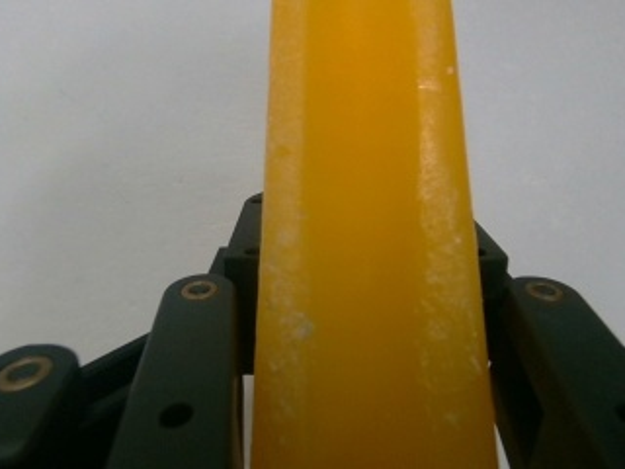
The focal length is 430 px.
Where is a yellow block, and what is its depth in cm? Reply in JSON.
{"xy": [374, 385], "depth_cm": 6.6}
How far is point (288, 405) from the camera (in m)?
0.066
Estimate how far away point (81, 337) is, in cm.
13.7
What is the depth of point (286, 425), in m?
0.066
